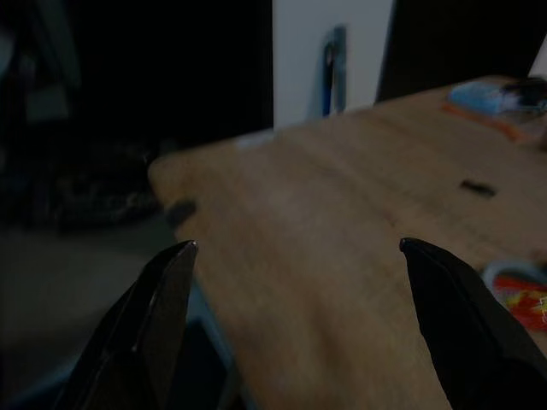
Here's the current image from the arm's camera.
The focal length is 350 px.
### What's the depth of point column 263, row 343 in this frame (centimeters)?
22.8

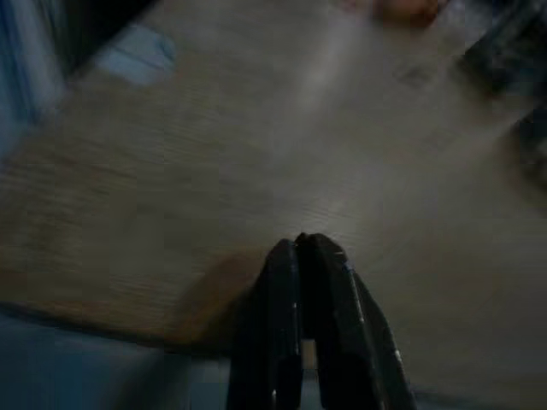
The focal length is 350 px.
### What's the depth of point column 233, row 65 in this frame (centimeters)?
19.6

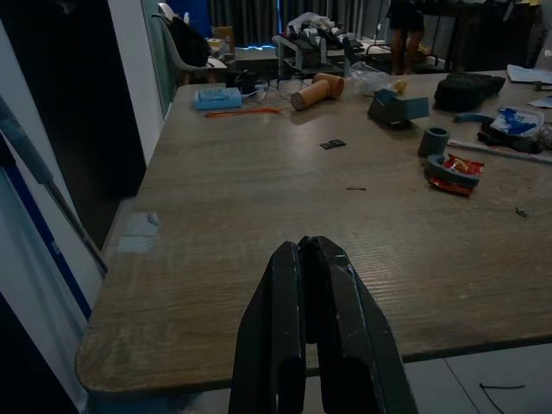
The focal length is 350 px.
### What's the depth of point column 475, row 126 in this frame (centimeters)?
52.1

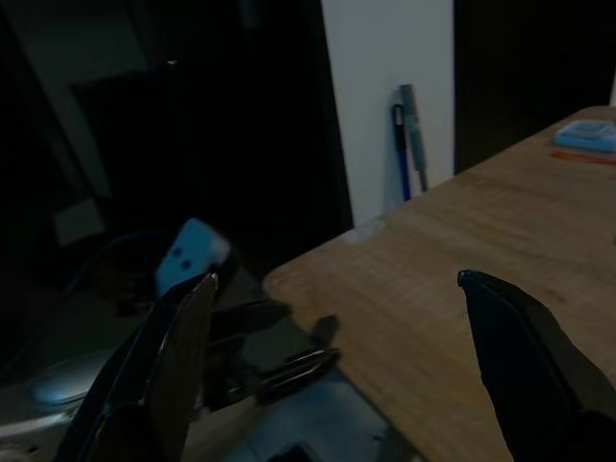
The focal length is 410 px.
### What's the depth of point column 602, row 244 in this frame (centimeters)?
39.3

